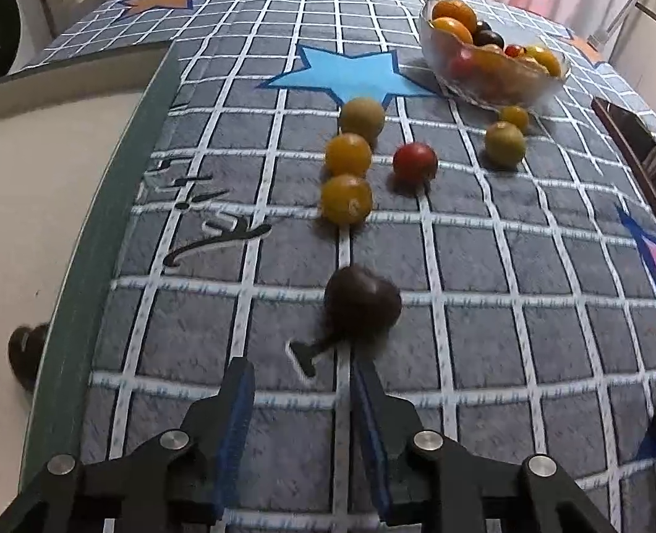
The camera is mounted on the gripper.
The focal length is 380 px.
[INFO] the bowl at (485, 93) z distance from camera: 229 mm.
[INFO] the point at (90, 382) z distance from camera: 117 mm.
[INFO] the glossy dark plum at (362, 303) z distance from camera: 133 mm.
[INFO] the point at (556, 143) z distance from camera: 235 mm.
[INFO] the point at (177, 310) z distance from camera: 139 mm.
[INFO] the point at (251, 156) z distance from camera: 194 mm.
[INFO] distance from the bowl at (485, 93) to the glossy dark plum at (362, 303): 190 mm.
